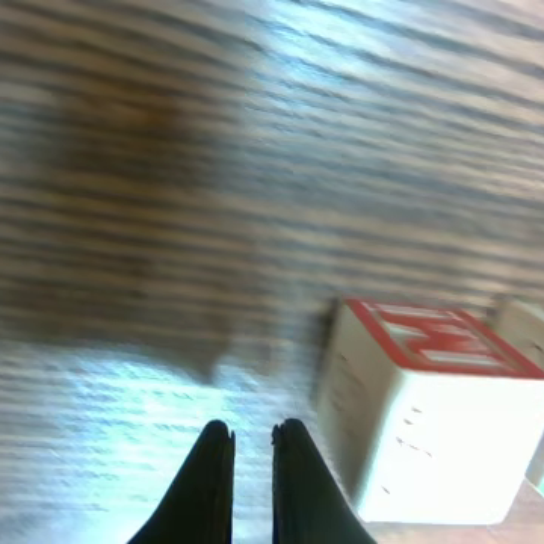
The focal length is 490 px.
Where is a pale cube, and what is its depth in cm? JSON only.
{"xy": [434, 440], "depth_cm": 8.2}
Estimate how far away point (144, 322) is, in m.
0.10
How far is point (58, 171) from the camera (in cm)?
8.8
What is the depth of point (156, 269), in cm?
9.7
